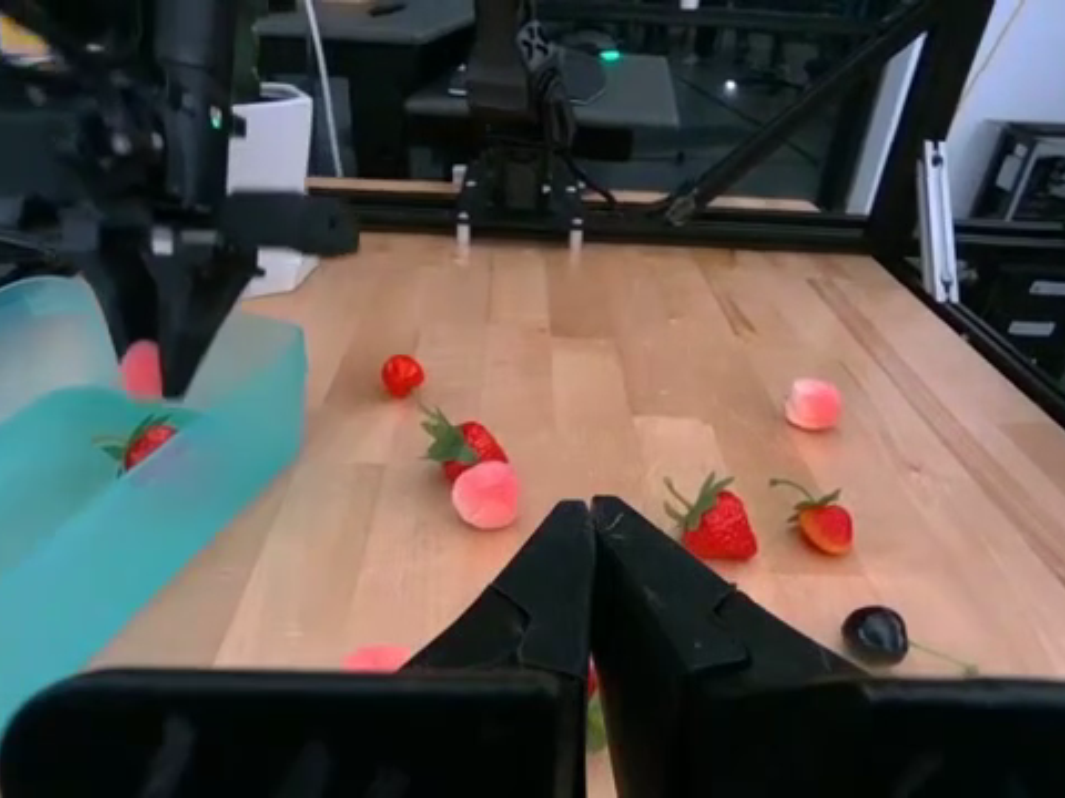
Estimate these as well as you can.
If this photo were printed on thin paper and held up to a light, would the pink berry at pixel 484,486 look to the left or right of the strawberry at pixel 717,528 when seen from the front? -> Left
Would you need to add to the strawberry at pixel 717,528's x-coordinate to reach the centre's x? -> No
